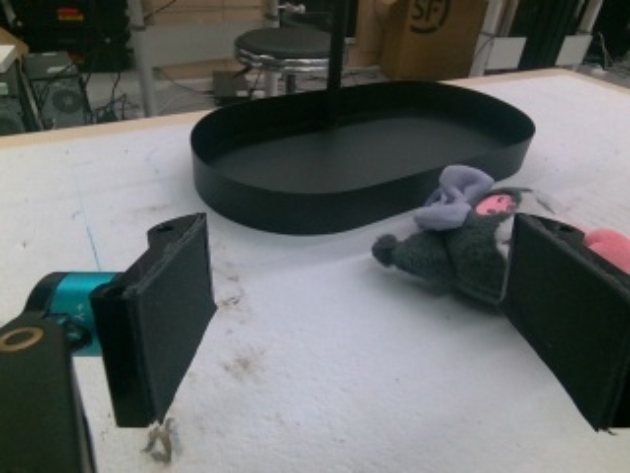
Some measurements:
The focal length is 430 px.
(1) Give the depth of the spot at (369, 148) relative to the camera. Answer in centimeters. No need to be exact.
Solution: 37cm.
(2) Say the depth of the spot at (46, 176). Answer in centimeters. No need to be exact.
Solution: 30cm.
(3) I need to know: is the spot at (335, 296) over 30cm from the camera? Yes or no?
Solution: No.
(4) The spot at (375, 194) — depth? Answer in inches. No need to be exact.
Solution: 10in.
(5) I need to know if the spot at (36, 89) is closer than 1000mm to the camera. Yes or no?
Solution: No.
